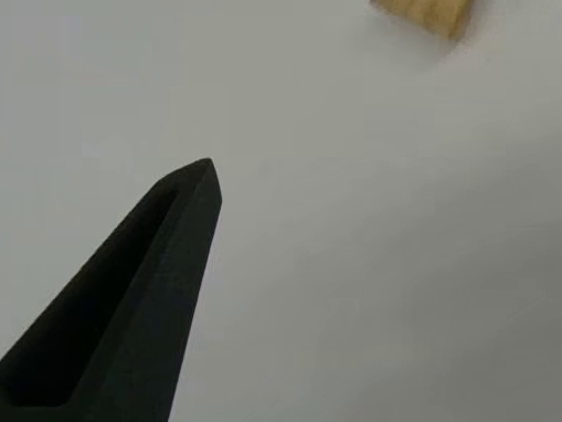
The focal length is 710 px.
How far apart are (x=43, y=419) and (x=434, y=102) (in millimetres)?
200

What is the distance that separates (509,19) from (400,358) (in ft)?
0.447

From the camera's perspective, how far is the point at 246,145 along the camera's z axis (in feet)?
0.930

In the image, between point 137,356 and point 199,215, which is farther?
point 199,215

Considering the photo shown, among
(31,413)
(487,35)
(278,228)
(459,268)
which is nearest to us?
(31,413)

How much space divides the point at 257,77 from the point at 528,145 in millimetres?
104

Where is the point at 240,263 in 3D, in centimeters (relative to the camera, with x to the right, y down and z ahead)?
(-1.5, 2.1, 29.6)

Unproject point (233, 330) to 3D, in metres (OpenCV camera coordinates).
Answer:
(-0.018, 0.049, 0.304)

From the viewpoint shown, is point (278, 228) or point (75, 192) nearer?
point (278, 228)

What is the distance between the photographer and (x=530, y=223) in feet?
0.816

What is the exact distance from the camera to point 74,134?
1.017 feet

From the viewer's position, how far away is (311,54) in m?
0.266

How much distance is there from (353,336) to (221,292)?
0.057 m

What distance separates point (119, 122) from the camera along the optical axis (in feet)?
0.988

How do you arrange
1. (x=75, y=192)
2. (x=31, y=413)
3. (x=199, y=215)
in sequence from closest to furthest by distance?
(x=31, y=413)
(x=199, y=215)
(x=75, y=192)

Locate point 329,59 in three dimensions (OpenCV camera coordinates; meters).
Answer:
(0.018, -0.056, 0.264)

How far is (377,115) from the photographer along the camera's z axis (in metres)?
0.261

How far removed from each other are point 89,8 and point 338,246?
0.431 ft

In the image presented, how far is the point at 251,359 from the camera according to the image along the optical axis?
304mm

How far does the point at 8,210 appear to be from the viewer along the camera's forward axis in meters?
0.330

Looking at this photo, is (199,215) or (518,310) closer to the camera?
(199,215)

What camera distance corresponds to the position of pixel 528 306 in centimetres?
25.6

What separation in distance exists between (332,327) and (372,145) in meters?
0.076
